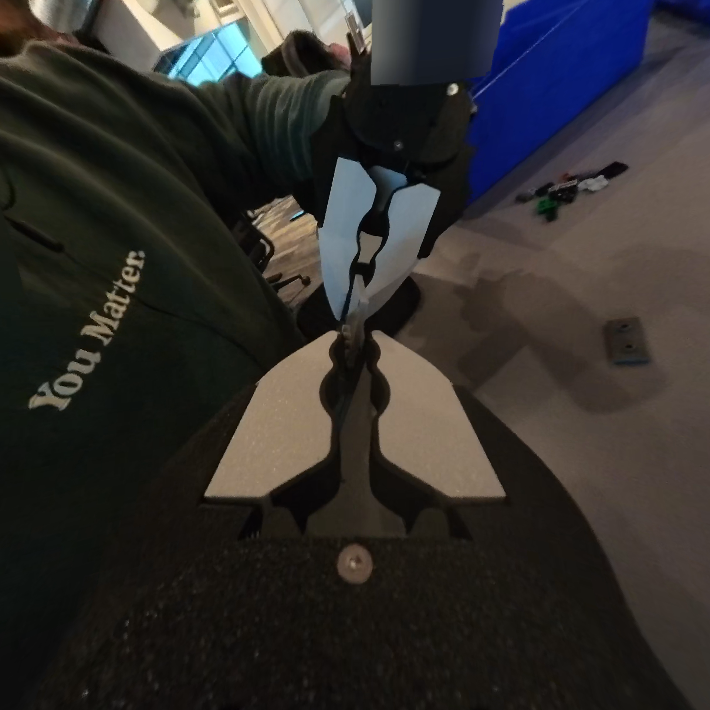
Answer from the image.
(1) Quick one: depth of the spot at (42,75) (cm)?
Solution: About 23.6 cm.
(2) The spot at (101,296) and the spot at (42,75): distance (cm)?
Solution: About 20.5 cm.
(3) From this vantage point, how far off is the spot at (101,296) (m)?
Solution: About 0.196 m.
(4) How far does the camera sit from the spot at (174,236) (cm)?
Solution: About 25.2 cm.
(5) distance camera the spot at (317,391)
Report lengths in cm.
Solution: About 9.2 cm.
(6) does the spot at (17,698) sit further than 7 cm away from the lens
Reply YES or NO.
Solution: YES.
